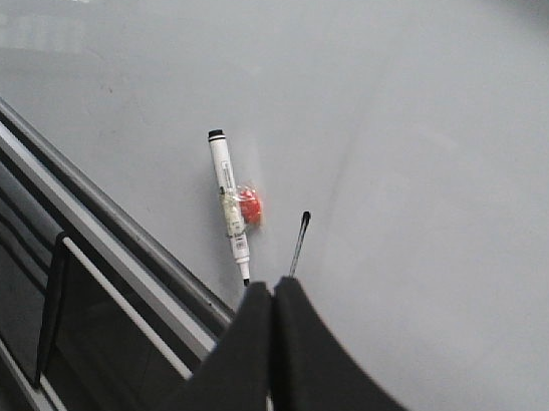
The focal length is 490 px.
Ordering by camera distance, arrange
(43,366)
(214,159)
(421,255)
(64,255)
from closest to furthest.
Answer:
(421,255) < (214,159) < (64,255) < (43,366)

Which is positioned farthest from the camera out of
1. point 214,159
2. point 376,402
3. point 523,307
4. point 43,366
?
point 43,366

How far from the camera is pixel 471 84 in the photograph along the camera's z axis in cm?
30.2

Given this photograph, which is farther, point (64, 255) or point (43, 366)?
point (43, 366)

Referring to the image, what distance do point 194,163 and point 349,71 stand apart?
0.19 m

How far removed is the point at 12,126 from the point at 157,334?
40.3cm

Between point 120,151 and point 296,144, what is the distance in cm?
25.0

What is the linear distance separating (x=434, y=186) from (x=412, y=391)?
0.16 meters

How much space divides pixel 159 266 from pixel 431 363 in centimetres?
30.6

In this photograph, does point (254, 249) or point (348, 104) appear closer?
point (348, 104)

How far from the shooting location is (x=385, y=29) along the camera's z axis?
0.33m

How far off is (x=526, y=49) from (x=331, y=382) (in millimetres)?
272

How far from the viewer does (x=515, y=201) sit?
29.9cm

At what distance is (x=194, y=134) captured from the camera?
47.3 cm

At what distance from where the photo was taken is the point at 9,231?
773 millimetres

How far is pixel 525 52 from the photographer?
0.919ft

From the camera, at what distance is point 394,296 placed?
0.36 meters

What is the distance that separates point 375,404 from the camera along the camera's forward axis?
68mm

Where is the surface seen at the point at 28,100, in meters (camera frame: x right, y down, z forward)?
(-0.345, -0.147, 0.691)

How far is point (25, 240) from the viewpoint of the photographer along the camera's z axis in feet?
2.42

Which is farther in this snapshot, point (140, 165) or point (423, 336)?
point (140, 165)

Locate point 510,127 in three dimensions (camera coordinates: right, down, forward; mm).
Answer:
(141, -47, 293)

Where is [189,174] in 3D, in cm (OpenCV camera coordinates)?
(-8.5, -3.1, 48.9)
